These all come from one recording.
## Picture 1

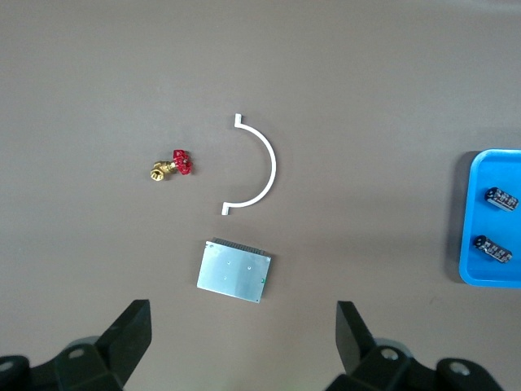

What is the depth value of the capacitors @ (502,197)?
~58.4 cm.
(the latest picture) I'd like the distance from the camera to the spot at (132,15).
~60.6 cm.
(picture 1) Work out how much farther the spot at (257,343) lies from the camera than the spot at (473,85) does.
~8.9 cm.
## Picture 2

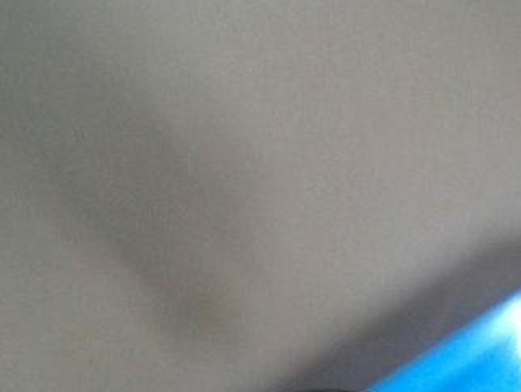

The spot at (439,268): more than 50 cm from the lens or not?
No.
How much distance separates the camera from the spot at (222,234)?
~25.7 cm.
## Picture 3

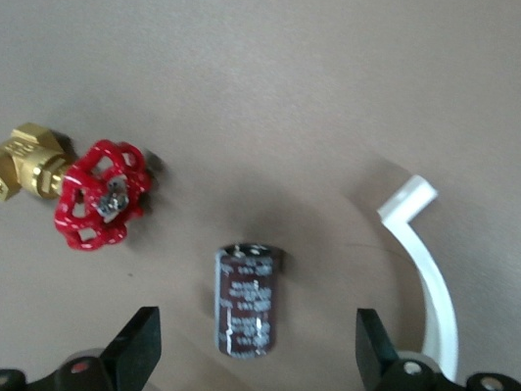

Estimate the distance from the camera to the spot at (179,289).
~20.3 cm.
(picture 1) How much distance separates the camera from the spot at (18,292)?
~69.2 cm.
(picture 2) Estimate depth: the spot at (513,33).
~24.0 cm.
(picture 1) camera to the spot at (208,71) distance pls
~61.2 cm.
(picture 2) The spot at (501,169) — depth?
~24.8 cm.
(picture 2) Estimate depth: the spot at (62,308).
~26.5 cm.
